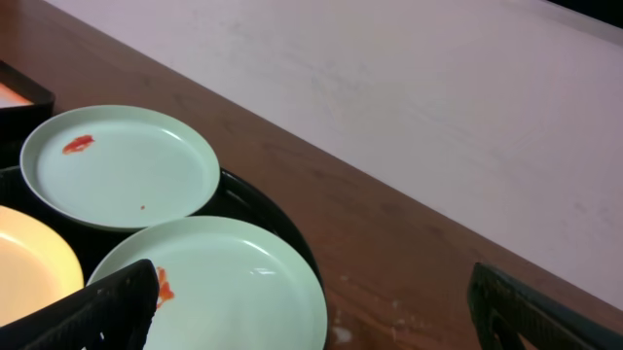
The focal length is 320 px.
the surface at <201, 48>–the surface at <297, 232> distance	18.8in
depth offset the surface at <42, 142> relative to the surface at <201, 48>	-13.2in
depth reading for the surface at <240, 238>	12.8in
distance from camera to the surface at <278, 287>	11.9in
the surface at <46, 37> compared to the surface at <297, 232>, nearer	The surface at <297, 232>
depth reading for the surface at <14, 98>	15.0in
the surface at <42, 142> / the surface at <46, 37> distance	16.6in
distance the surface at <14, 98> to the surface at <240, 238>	13.1in
